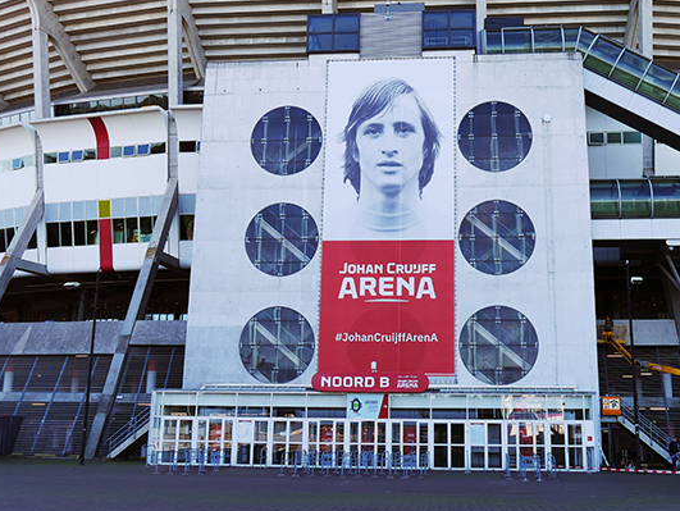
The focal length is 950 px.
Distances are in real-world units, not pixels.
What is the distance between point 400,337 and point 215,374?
8267mm

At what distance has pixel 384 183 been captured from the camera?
42.6 m

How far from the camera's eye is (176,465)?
35.7 meters

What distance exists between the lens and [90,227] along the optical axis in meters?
53.2

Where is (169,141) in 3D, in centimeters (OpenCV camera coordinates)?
(-931, -625, 5216)

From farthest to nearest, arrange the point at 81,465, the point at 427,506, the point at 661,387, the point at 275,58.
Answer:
1. the point at 275,58
2. the point at 661,387
3. the point at 81,465
4. the point at 427,506

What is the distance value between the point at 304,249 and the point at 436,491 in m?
18.3

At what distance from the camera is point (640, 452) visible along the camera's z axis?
40.6m

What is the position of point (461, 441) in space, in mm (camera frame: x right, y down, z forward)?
(4890, 7436, 38181)

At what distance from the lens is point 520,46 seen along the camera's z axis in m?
44.6

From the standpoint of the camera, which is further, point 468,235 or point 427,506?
point 468,235

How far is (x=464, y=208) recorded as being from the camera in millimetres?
42169

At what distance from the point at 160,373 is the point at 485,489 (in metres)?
22.7

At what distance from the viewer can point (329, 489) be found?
2667cm

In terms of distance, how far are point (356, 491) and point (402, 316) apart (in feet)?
49.6

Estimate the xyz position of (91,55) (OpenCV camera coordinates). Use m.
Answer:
(-14.91, -12.02, 57.24)

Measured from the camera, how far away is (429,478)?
32.9 metres

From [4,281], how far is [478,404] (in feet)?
90.0

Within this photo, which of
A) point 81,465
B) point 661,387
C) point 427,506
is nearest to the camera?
point 427,506

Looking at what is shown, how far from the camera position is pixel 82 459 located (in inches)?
1480

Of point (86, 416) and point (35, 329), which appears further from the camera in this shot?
point (35, 329)

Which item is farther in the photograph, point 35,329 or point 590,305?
point 35,329

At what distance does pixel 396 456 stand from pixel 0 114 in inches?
1430
